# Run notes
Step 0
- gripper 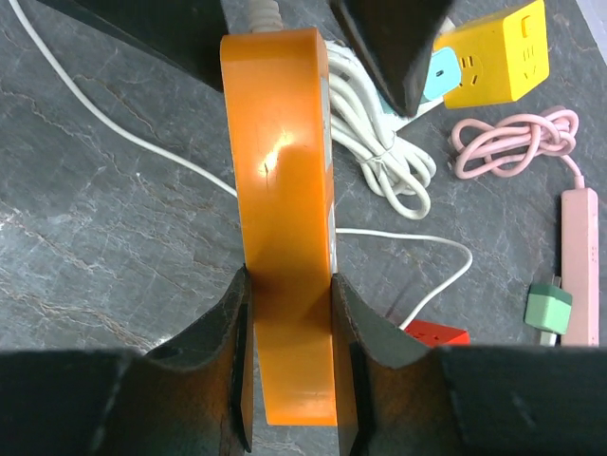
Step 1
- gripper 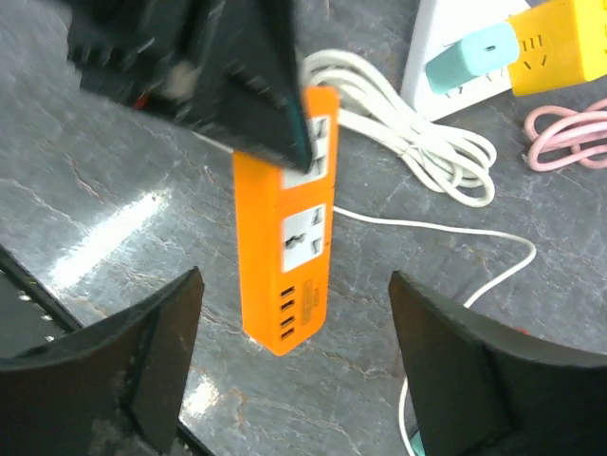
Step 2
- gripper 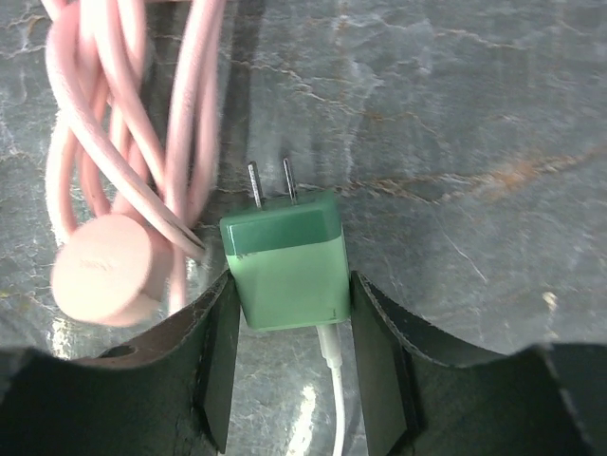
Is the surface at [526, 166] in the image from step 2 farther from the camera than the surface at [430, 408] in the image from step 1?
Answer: yes
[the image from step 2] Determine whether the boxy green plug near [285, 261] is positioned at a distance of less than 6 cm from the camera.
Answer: no
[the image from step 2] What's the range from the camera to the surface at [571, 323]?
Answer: 15.5 cm
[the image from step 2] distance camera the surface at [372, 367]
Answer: 10.2 cm
